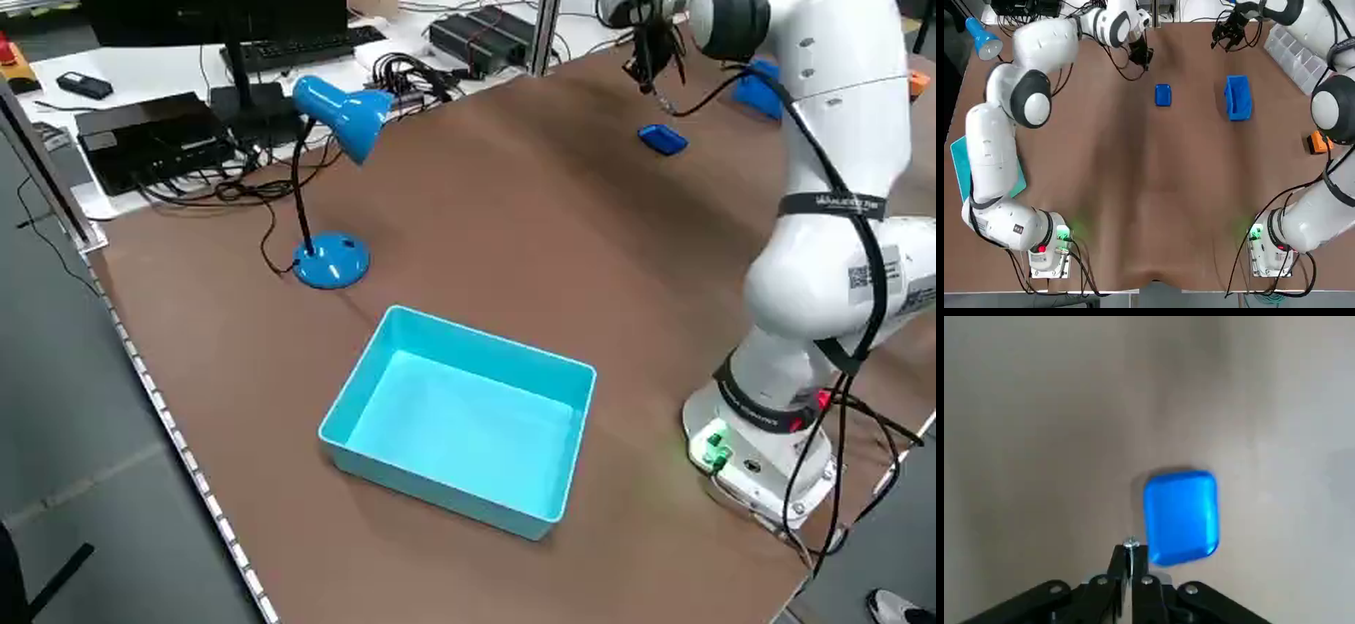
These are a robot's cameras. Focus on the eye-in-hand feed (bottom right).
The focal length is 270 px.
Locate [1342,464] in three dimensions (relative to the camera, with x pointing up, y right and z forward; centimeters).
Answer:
(0.7, 26.3, 36.4)

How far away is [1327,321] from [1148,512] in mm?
320

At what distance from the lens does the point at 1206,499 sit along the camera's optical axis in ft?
0.961

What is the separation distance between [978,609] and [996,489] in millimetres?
123

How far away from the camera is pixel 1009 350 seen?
9.50 inches

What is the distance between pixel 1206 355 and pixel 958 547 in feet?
1.045

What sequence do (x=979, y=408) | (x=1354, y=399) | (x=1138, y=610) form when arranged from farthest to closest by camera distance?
1. (x=1354, y=399)
2. (x=979, y=408)
3. (x=1138, y=610)

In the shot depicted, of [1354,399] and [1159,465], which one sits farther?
[1354,399]

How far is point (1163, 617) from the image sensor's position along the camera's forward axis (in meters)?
0.079

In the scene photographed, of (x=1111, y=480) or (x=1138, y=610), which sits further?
(x=1111, y=480)

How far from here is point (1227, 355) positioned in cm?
29.9

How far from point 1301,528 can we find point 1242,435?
15.9 centimetres

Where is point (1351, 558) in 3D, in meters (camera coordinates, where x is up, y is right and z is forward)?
(-0.130, 0.298, 0.391)

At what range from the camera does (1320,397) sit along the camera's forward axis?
1.119 ft

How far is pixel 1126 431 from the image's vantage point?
0.279 metres

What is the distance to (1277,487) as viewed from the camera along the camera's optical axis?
1.112 feet

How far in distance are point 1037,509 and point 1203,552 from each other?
0.603 feet

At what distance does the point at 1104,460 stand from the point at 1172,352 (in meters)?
0.135

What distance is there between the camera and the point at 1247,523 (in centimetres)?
33.3

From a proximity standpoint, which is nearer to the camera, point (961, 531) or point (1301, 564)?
point (961, 531)

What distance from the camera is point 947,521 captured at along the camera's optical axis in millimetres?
245

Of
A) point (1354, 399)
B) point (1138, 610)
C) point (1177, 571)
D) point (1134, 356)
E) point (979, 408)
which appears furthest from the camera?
point (1354, 399)

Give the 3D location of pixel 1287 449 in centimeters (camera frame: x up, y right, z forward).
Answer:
(2.6, 17.3, 33.6)
